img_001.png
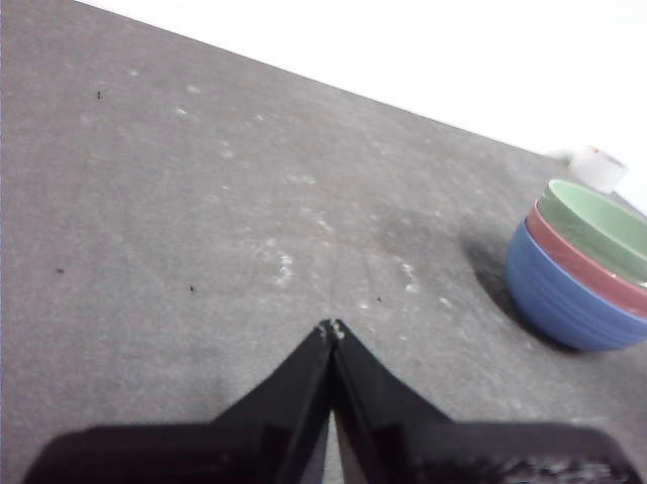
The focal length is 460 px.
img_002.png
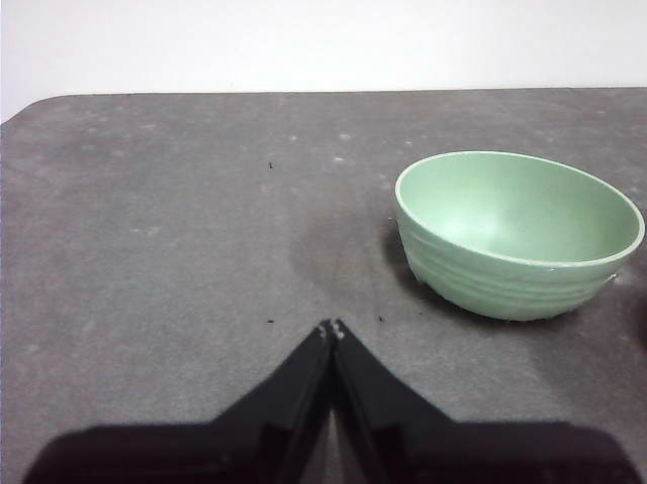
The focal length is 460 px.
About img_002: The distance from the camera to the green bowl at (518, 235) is 35.8 cm.
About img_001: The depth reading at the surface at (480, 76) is 89.4 cm.
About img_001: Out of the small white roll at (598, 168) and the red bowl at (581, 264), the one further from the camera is the small white roll.
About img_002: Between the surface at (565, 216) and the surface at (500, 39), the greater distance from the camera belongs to the surface at (500, 39).
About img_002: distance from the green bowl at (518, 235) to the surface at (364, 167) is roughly 20.3 cm
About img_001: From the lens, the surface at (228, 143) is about 47.5 cm away.
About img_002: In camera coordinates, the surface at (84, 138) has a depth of 56.1 cm.
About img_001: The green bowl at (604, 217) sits 46.0 cm from the camera.
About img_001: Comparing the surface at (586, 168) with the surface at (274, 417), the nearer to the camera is the surface at (274, 417).
